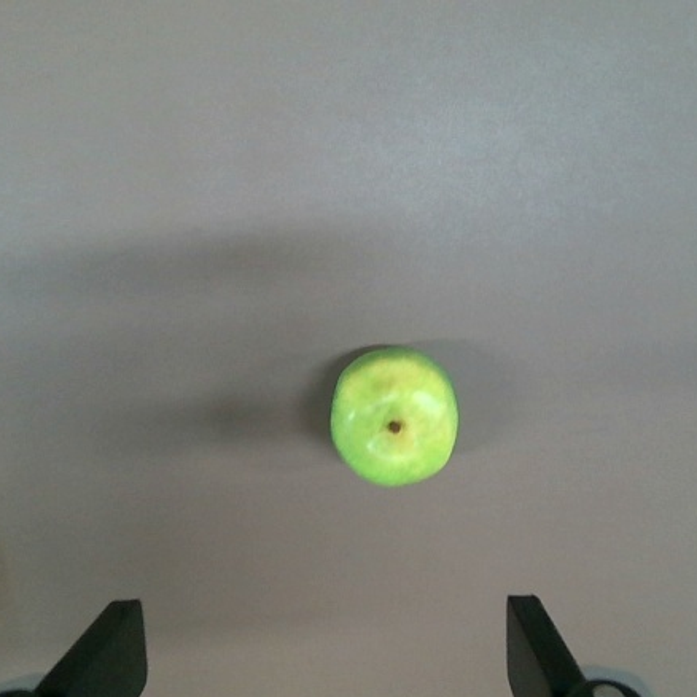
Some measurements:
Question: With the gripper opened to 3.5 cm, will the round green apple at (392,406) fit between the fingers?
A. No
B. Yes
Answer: A

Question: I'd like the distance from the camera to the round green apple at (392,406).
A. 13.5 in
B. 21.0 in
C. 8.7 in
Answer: A

